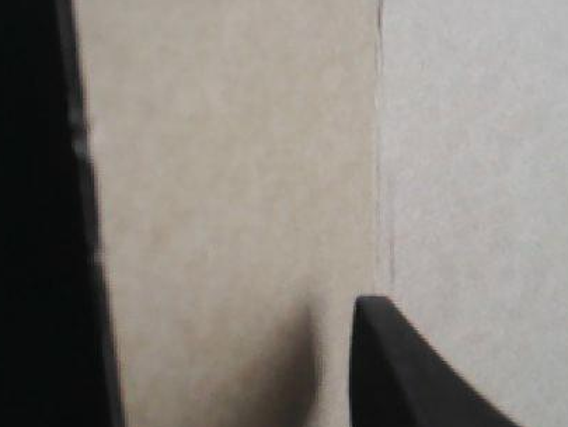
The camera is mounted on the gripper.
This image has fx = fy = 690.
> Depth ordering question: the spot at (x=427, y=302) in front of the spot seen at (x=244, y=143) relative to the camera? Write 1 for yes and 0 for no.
0
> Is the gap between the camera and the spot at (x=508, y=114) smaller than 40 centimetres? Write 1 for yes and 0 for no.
1
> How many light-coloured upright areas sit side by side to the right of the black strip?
Two areas
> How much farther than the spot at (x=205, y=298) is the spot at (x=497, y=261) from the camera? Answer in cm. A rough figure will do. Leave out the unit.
11
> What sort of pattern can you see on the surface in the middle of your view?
Faint, mottled speckling
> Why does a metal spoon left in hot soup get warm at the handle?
Heat travels along the metal by conduction.
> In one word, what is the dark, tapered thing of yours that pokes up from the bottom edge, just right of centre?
Finger
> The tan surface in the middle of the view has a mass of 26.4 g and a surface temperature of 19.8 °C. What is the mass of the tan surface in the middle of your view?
The tan surface has a mass of 26.4 g.
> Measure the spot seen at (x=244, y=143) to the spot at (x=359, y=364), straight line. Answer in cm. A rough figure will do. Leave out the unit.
4
